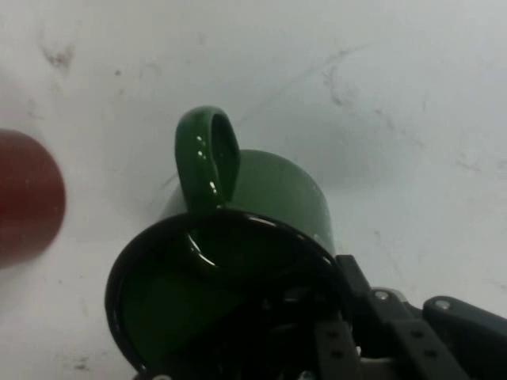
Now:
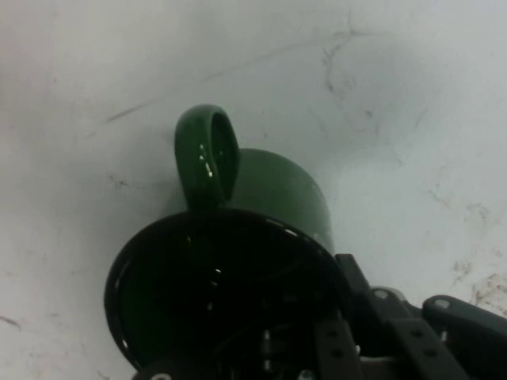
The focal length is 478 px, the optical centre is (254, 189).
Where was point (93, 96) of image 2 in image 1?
[145, 171]
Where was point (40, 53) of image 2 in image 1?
[97, 150]
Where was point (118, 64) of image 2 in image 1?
[159, 139]
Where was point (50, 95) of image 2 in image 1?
[111, 181]
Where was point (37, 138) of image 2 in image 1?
[108, 221]
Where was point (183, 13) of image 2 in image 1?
[200, 83]
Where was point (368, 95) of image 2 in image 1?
[371, 97]
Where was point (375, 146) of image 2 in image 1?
[393, 138]
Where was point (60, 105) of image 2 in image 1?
[121, 187]
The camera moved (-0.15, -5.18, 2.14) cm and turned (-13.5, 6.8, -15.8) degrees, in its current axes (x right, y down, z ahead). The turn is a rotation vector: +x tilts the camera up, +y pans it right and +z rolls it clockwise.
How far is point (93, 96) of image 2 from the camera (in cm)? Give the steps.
Same point in image 1: (145, 171)
Lens distortion: small
With the camera's turn undone = (145, 171) rotated by (13.5, -6.8, 15.8) degrees = (103, 13)
Disparity in y = 13 - 96 = -83 px
Pixels from centre = 13 - 189 = -176 px
Depth = (focal length × move down - pixels from centre × move ahead) / disparity = (478 × (-5.18) - (-176) × 2.14) / (-83) = (-2476.04 - (-376.64)) / (-83) = -2099.4 / (-83) = 25.3 cm
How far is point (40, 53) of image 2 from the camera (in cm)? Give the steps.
Same point in image 1: (97, 150)
Lens distortion: small
With the camera's turn undone = (97, 150) rotated by (13.5, -6.8, 15.8) degrees = (55, -27)
Disparity in y = -27 - 53 = -80 px
Pixels from centre = -27 - 189 = -216 px
Depth = (focal length × move down - pixels from centre × move ahead) / disparity = (478 × (-5.18) - (-216) × 2.14) / (-80) = (-2476.04 - (-462.24)) / (-80) = -2013.8 / (-80) = 25.2 cm
